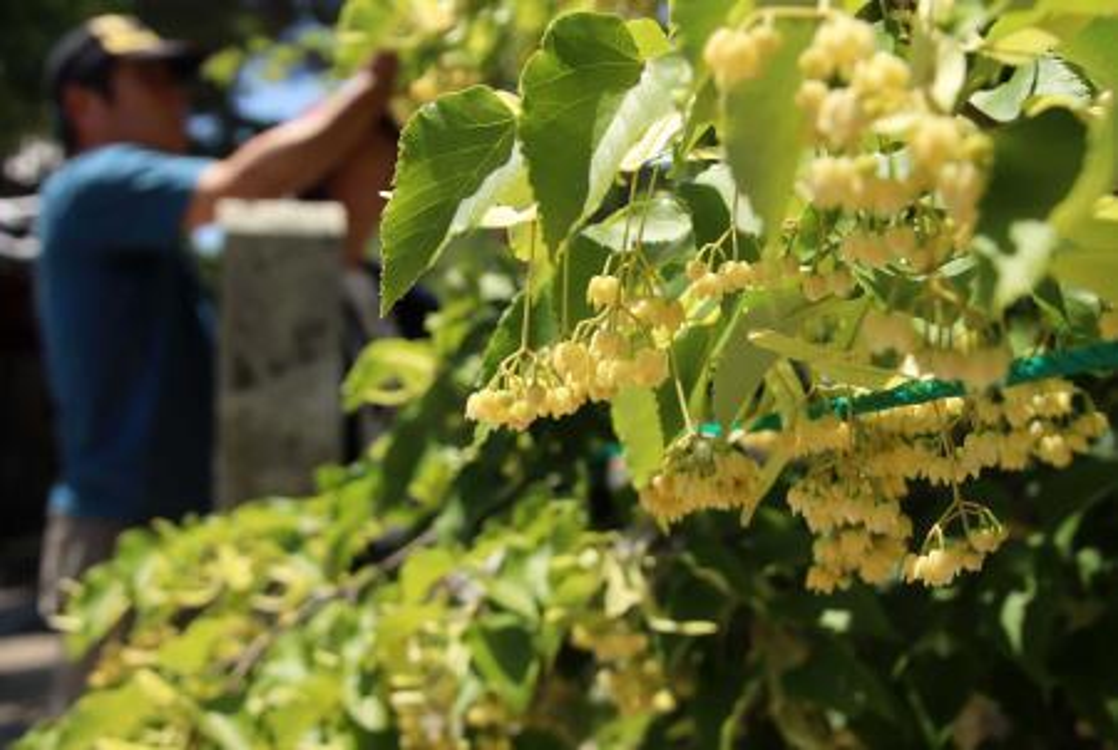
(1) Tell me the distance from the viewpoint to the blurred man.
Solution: 4.16m
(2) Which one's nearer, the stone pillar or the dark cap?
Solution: The stone pillar
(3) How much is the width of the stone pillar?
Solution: 0.19m
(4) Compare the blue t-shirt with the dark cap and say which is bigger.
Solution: The blue t-shirt
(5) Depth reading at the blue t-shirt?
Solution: 4.12m
